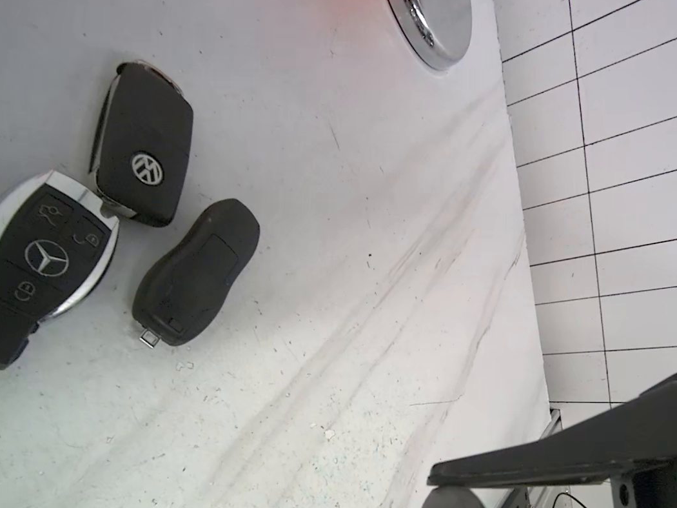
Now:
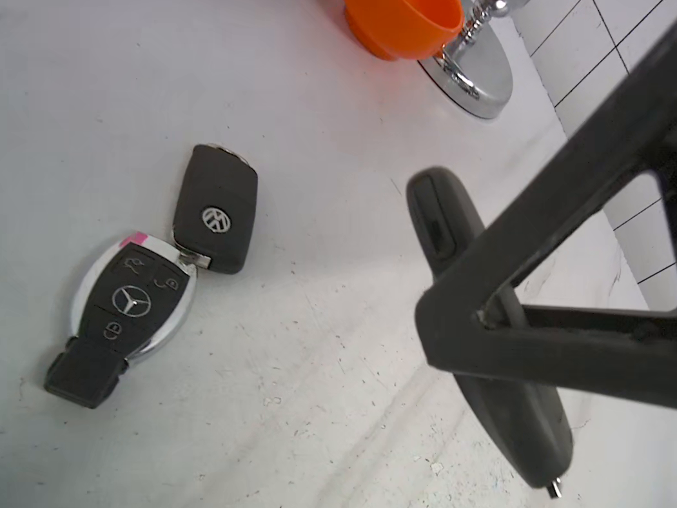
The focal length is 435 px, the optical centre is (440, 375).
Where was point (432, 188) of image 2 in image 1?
moved
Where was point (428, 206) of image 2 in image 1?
moved
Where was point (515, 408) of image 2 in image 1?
moved
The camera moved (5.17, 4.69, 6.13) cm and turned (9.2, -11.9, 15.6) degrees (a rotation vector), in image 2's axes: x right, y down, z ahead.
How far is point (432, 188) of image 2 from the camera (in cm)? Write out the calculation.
Same point in image 1: it moved, so can't triangulate
Depth by eye ≈ 9.9 cm
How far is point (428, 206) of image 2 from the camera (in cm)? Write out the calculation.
Same point in image 1: it moved, so can't triangulate
Depth by eye ≈ 10.0 cm
